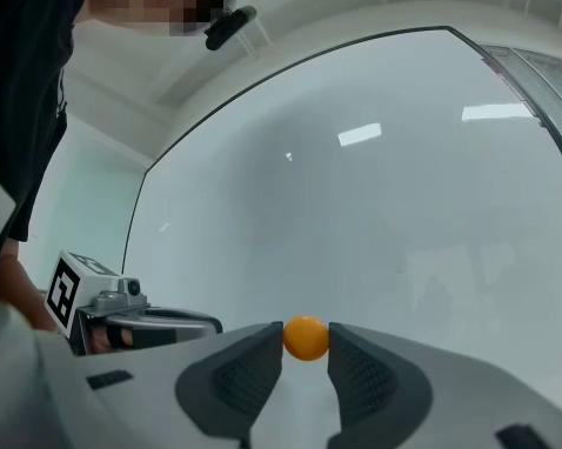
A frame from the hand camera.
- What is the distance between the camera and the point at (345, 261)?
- 18.7 centimetres.
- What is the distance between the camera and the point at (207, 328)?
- 14.0 centimetres.
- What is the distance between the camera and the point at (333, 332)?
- 8.7 centimetres.
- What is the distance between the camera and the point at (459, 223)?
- 12.9 centimetres.
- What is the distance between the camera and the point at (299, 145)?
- 27.8 centimetres.
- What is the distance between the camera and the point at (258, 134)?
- 34.8 centimetres.
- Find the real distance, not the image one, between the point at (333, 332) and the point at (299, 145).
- 27.0 centimetres.
